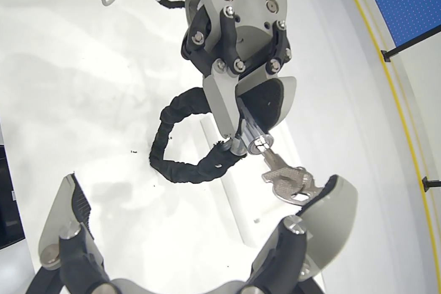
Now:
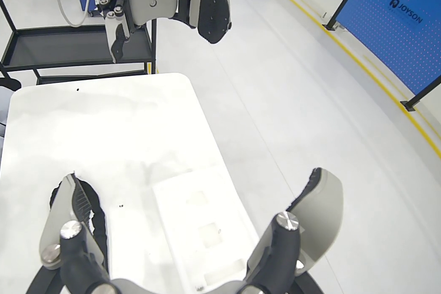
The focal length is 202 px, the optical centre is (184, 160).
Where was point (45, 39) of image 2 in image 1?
out of view
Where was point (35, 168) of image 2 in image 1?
[46, 81]
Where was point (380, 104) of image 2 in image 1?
[364, 51]
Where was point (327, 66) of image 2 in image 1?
out of view
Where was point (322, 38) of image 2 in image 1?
out of view
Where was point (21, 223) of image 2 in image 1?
[48, 158]
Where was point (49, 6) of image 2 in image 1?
out of view
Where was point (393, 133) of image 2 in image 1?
[368, 81]
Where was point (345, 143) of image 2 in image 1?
[330, 85]
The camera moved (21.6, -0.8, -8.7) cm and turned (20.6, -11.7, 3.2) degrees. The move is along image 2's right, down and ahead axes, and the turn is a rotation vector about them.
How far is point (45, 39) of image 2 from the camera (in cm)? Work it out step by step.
Match in image 1: out of view, so can't triangulate
Depth ≈ 106.8 cm
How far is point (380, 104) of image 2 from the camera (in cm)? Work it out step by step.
Match in image 1: (364, 51)
Lens distortion: too large to triangulate
Depth ≈ 189.8 cm
